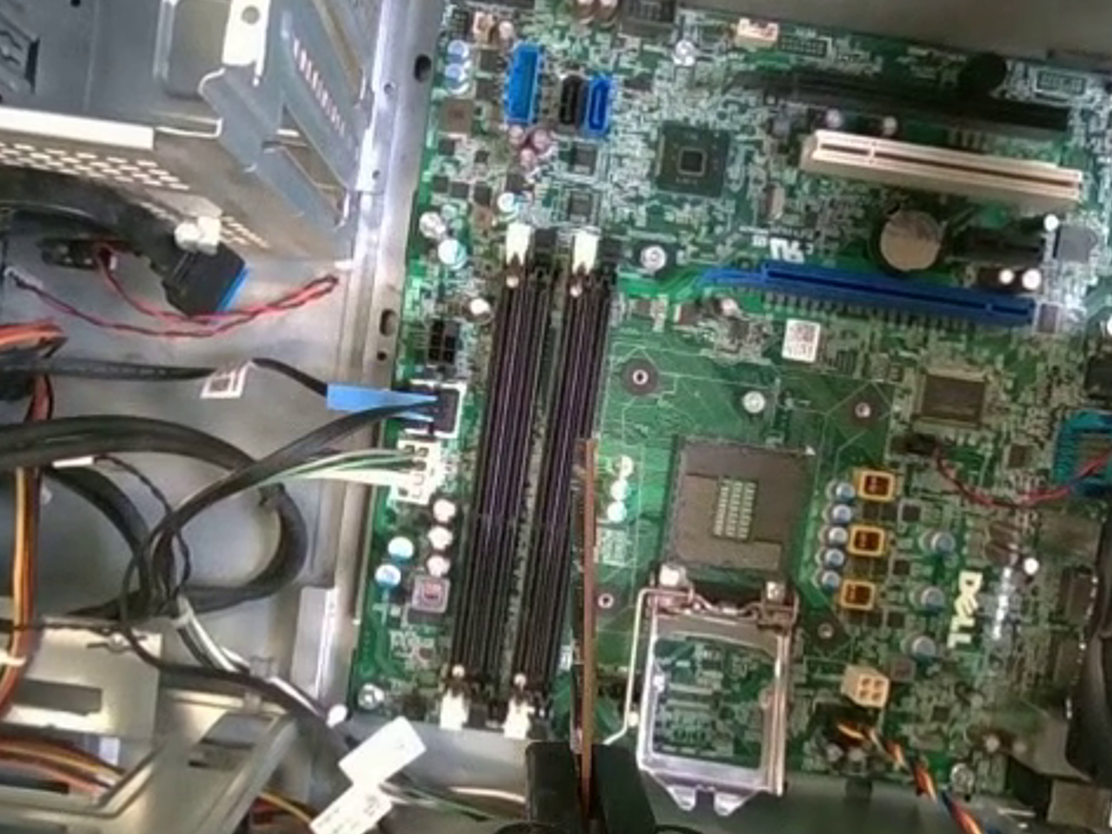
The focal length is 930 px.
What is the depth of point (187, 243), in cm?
24.4
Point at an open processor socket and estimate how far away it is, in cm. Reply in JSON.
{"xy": [712, 616], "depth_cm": 30.6}
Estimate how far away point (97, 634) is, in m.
0.266
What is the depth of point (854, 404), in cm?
30.9
